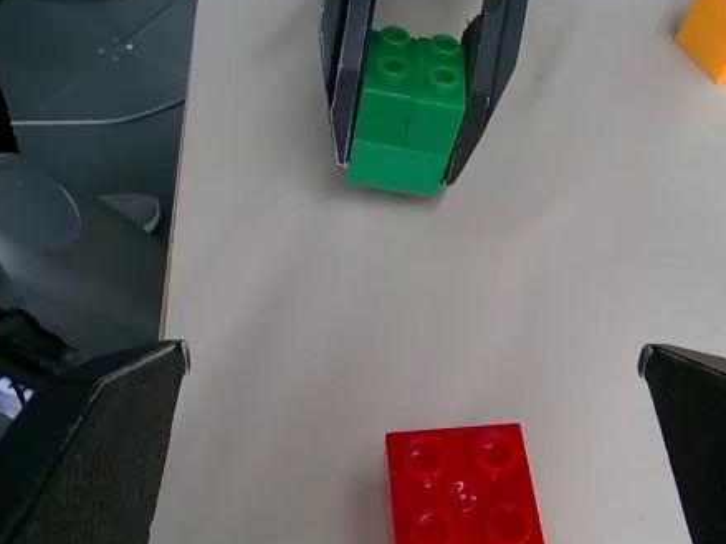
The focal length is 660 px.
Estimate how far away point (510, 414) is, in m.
0.18
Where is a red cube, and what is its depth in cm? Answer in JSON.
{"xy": [467, 528], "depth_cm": 13.4}
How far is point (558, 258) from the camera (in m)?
0.21
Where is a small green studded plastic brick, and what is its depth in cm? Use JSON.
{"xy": [437, 116], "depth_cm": 18.5}
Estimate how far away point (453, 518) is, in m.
0.14
